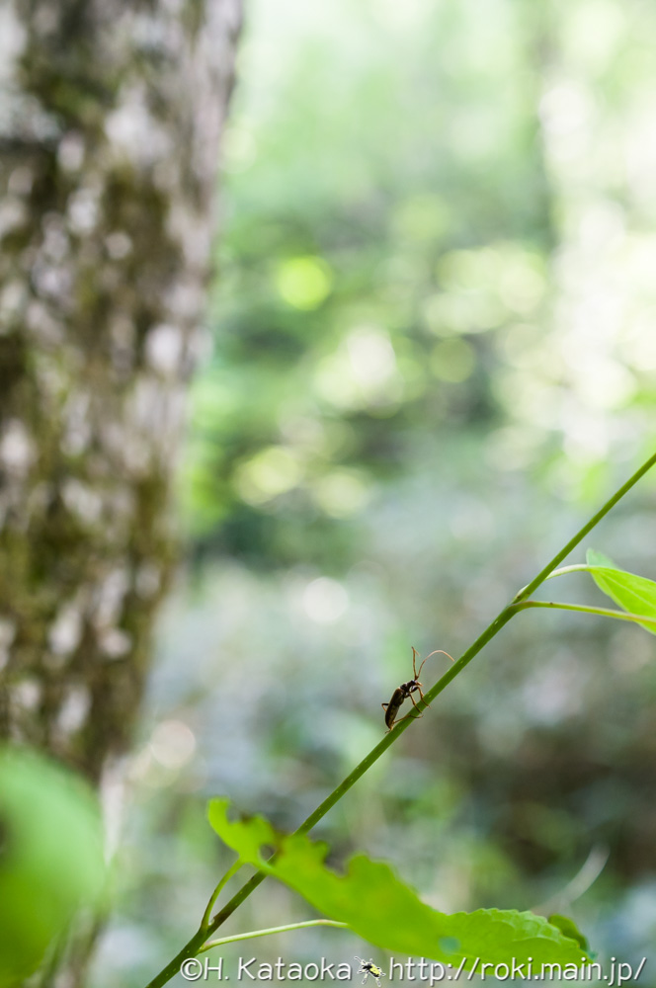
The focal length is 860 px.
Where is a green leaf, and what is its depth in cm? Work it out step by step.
Pixel: (395, 903)
Opposite edges: (211, 823), (579, 962)
Size in the image = √((579 − 211)² + (962 − 823)²) = 393 px
True size ≈ 8.0 cm
Distance from the camera = focal length × true size / size in the image = 860 × 8.0 / 393 = 17.5 cm
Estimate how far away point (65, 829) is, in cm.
13.8
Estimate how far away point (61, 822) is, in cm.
13.9
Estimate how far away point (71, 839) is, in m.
0.137
